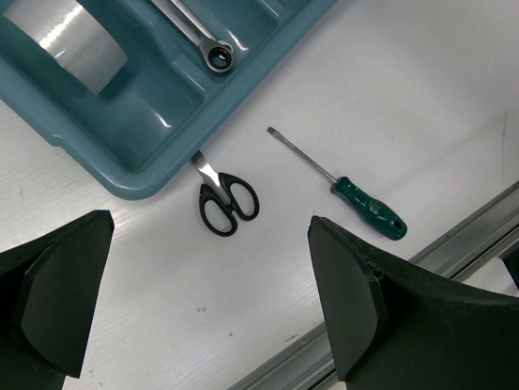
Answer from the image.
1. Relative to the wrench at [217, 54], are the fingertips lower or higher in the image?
lower
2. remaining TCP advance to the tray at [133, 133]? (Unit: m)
0.196 meters
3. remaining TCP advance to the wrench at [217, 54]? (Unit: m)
0.282 meters
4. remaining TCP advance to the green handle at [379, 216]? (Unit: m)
0.150 meters
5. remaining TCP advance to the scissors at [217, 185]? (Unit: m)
0.164 meters
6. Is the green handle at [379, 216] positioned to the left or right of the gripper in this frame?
right
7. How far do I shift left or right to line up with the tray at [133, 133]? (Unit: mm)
87 millimeters to the left
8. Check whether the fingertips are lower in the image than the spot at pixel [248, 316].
no
